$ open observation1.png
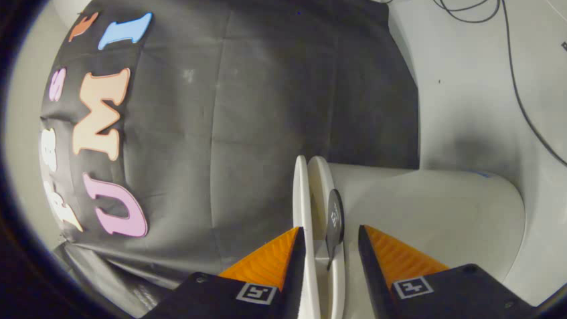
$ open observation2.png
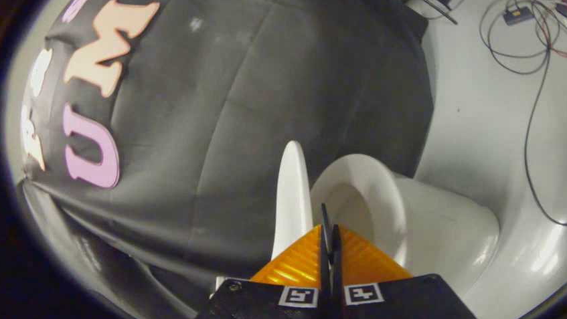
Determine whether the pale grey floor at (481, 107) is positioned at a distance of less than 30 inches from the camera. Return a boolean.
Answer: true
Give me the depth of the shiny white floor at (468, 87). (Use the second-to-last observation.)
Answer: The camera is 12.8 inches from the shiny white floor at (468, 87).
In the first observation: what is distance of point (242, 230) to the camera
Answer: It's roughly 24.5 inches from the lens.
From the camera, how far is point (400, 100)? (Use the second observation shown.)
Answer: Somewhere near 21.5 inches.
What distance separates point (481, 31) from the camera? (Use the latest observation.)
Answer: I'd say 13.2 inches.
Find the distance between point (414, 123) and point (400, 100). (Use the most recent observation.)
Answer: About 3.6 inches, straight-line.
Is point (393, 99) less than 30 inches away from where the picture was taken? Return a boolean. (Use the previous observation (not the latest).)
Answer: true
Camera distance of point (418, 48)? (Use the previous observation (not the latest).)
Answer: About 19.3 inches.
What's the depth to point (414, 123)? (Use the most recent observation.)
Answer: Point (414, 123) sits about 22.1 inches away.
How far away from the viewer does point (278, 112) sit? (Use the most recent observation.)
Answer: About 20.6 inches.
